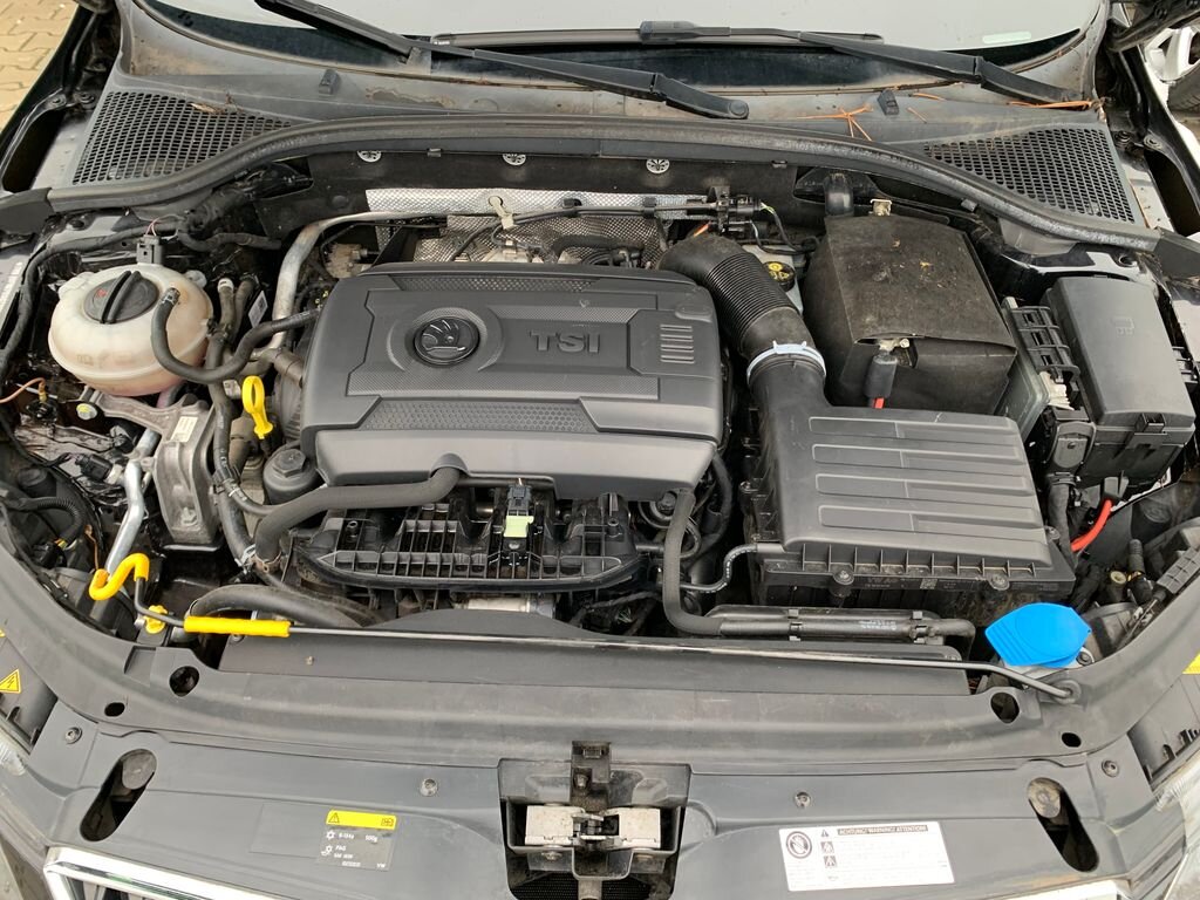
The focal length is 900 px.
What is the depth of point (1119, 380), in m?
1.023
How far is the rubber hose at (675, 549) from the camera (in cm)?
96.5
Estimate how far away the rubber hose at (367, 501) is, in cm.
100.0
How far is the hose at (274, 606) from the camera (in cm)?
99.6
